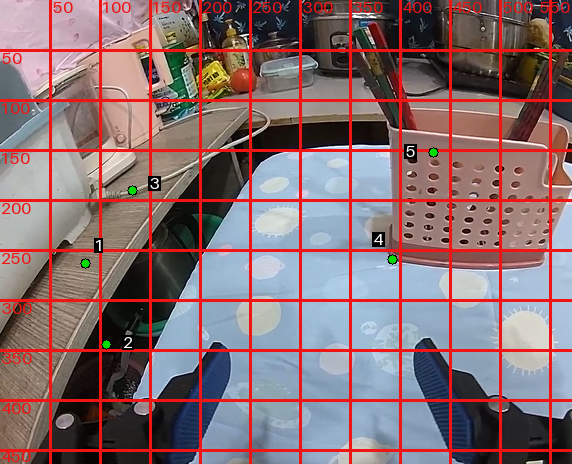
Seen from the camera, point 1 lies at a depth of 0.31 m.
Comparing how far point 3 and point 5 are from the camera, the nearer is point 5.
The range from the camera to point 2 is 0.53 m.
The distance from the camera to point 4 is 0.31 m.
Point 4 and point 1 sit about 0.36 m from each other.
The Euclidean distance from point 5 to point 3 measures 0.38 m.
